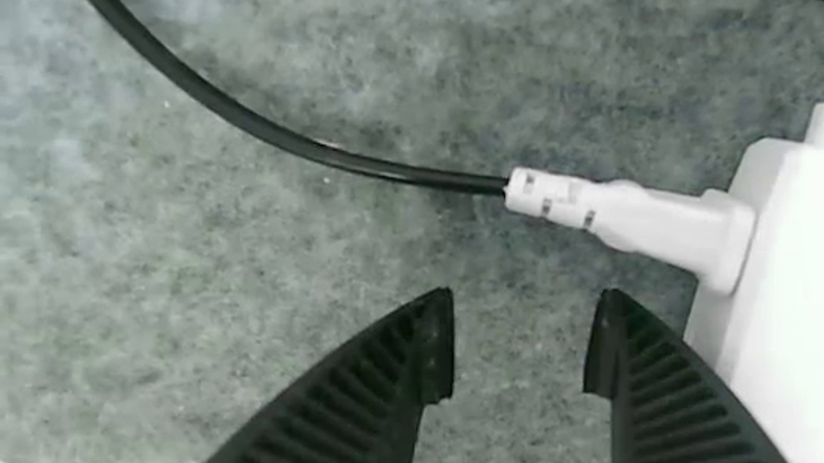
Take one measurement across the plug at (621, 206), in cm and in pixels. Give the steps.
True size ≈ 4.0 cm
Opposite edges: (515, 169), (746, 251)
Apparent size = √((746 - 515)² + (251 - 169)²) = 245 px
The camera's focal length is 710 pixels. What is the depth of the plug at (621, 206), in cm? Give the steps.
Depth = focal length · true size / apparent size = 710 · 4.0 / 245 = 11.6 cm
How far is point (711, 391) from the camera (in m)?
0.10
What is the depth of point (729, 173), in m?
0.13
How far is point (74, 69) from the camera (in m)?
0.13
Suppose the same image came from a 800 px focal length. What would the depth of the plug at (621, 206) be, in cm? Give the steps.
Depth = focal length · true size / apparent size = 800 · 4.0 / 245 = 13.1 cm
